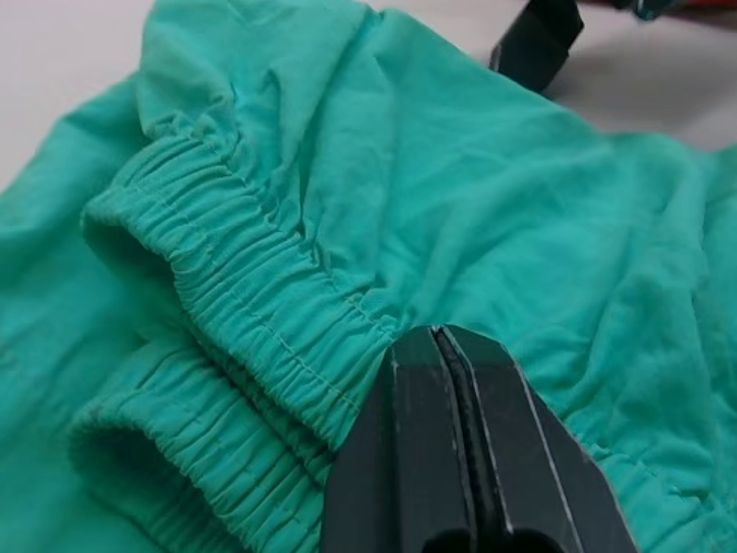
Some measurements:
<question>Ranking the spot at pixel (258, 520) and the spot at pixel (174, 163) by distance from the camera, which comes out farther?</question>
<answer>spot at pixel (174, 163)</answer>
<question>The spot at pixel (300, 64) and the spot at pixel (570, 348): which one is nearer to the camera?</question>
<answer>spot at pixel (570, 348)</answer>
<question>What is the depth value of the spot at pixel (160, 6) (centimetres)? Roughly is fine.</question>
<answer>15</answer>
<question>Please tell me the depth of the spot at pixel (617, 341) as seen from the camera. [centimetres] Roughly is fine.</question>
<answer>11</answer>
<question>Camera-to-spot at pixel (362, 47) range (centimetres)? Roughly is fine.</question>
<answer>16</answer>
